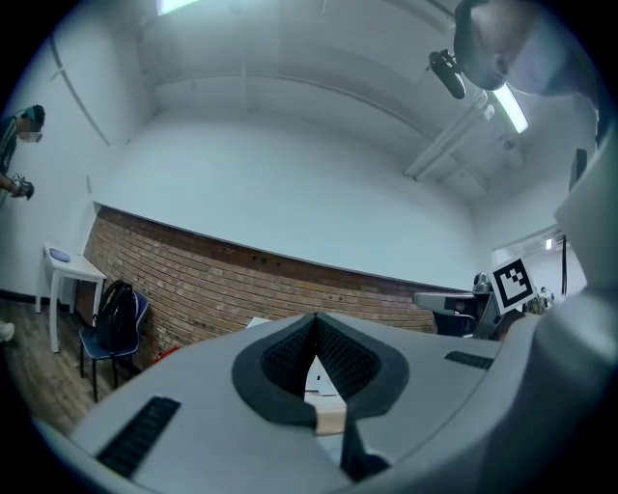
Input: Between point (259,123) and point (269,154), what's the distance, in meters? Answer in a sentence.
Output: Taking depth into account, point (259,123) and point (269,154) are 0.60 metres apart.
Input: point (308,123) vs point (347,277), which is further away
Answer in a sentence.
Output: Comparing how far point (308,123) and point (347,277) are from the camera, the farther is point (308,123).
Input: i need the depth for point (259,123)
Use meters. Answer in a sentence.
Output: In this image, the depth of point (259,123) is roughly 1.36 metres.
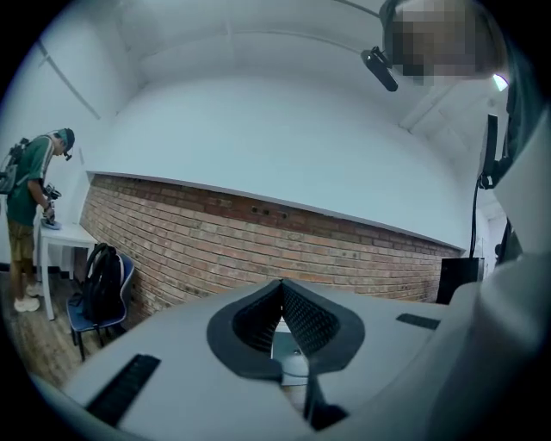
Input: Between point (391,220) and point (195,123), what's the distance, in meters? Answer in a sentence.
Output: Taking depth into account, point (391,220) and point (195,123) are 1.64 metres apart.
Input: point (250,289) vs point (252,104), which is further away
Answer in a sentence.
Output: Comparing how far point (250,289) and point (252,104) are from the camera, the farther is point (252,104).
Input: i need the depth for point (391,220)
Use meters. Answer in a sentence.
Output: In this image, the depth of point (391,220) is roughly 0.77 metres.
